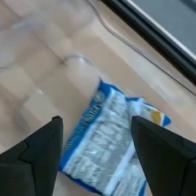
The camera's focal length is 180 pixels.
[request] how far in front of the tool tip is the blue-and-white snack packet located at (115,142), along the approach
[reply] ~8.6 cm
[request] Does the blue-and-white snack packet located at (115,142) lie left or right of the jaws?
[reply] right
